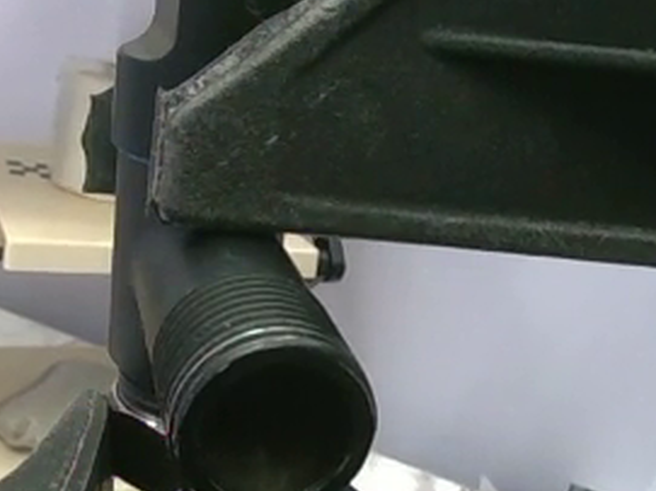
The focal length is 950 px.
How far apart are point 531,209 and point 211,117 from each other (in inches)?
1.60

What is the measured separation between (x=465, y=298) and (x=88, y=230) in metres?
0.391

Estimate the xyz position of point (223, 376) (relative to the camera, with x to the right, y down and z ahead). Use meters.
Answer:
(-0.010, 0.013, 0.094)

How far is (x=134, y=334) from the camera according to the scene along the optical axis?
0.445 ft

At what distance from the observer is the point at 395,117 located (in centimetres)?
11.2

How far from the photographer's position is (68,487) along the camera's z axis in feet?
0.329

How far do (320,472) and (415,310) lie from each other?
0.827 meters

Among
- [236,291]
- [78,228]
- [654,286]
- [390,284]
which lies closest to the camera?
[236,291]

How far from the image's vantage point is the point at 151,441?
0.445 ft

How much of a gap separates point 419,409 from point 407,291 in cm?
12.1

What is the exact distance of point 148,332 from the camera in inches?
4.44

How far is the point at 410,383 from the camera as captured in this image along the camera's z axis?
93.9 centimetres

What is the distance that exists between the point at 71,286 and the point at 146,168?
2.968ft

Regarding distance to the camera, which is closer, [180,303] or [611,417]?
[180,303]

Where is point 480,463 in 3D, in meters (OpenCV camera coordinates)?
(0.147, 0.213, 0.935)

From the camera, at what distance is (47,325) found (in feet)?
3.263

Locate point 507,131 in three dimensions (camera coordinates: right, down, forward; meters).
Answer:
(0.021, -0.013, 0.116)

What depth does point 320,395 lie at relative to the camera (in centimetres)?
9.8

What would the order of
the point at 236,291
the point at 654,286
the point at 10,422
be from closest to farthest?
1. the point at 236,291
2. the point at 10,422
3. the point at 654,286

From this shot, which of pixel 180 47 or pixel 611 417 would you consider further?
pixel 611 417

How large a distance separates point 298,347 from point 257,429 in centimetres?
1.0

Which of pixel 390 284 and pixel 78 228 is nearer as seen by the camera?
pixel 78 228

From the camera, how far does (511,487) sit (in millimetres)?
931
